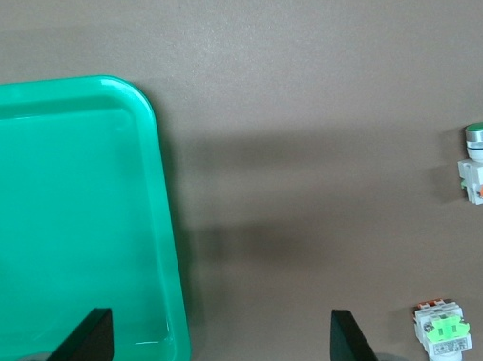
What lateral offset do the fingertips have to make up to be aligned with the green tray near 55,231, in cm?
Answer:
Maybe 15.3 centimetres to the left.
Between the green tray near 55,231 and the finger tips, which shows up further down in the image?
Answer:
The finger tips are further down in the image.
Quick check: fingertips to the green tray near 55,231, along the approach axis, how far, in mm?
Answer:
152 millimetres more.
